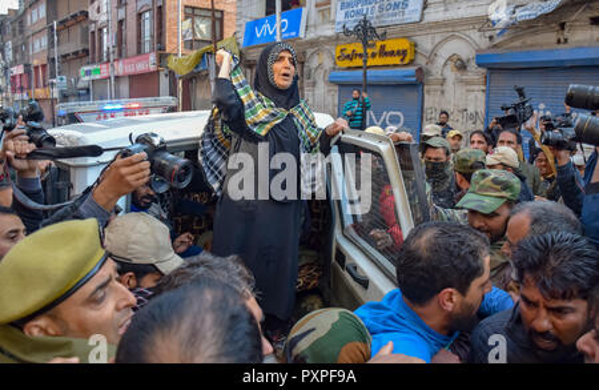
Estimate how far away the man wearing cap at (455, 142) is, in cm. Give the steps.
Endpoints: (454, 129), (454, 152)
Real size ≈ 27.6 cm
Size in the image = 152 − 129 = 23 px
Focal length ≈ 510 px
Distance from the camera = focal length × real size ÷ size in the image = 510 × 27.6 ÷ 23 = 612.0 cm
